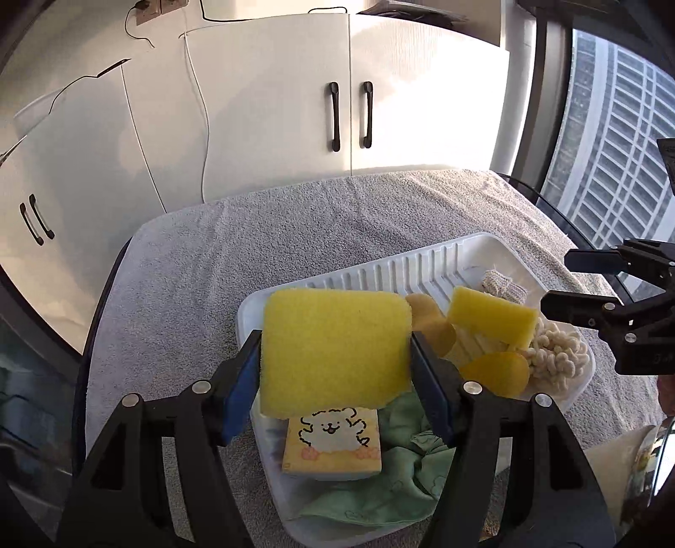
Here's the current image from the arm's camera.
The white ribbed tray at 422,266 is at a depth of 9.3 inches.
From the look of it, the spot at 326,149 is 17.1 inches from the camera.
Relative to the camera, the square yellow sponge at 333,350 sits at a depth of 4.0 inches.
The spot at 317,114 is more remote from the camera than the spot at 203,233 by 2.8 inches.
The distance from the camera to the spot at 369,478 is 4.2 inches.
